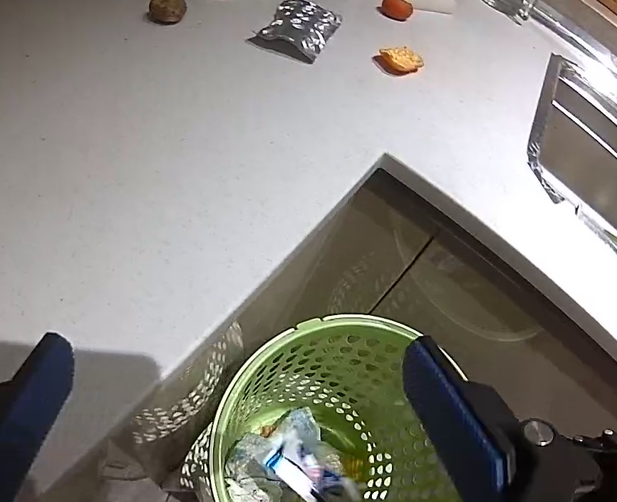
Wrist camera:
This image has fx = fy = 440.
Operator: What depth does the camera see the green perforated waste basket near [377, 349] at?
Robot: Its depth is about 18.0 in.
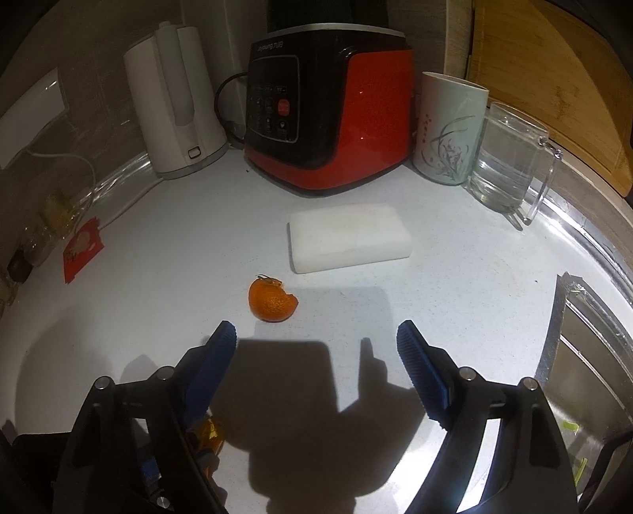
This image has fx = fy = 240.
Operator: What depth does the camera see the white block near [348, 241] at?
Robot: Its depth is about 7.7 in.
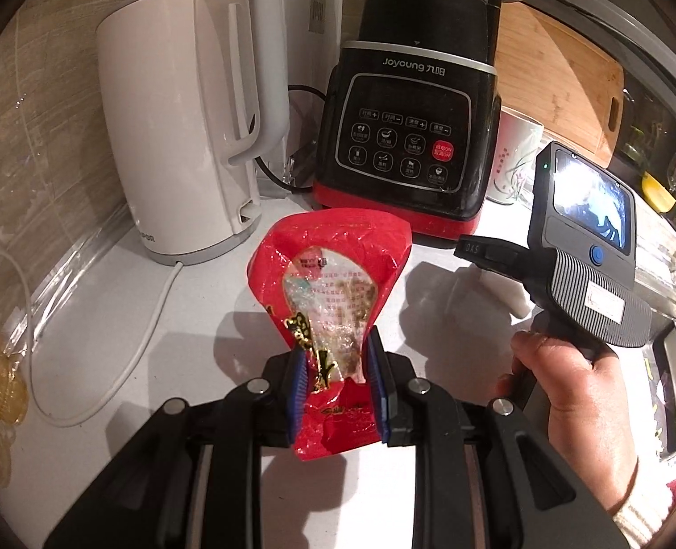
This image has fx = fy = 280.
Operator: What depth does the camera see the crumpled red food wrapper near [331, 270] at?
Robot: Its depth is about 4.6 in.
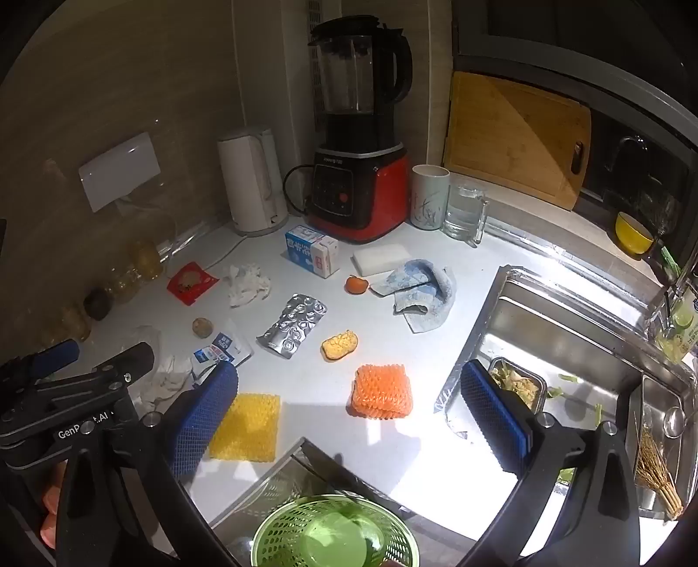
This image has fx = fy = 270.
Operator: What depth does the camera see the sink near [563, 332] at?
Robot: Its depth is about 18.0 in.
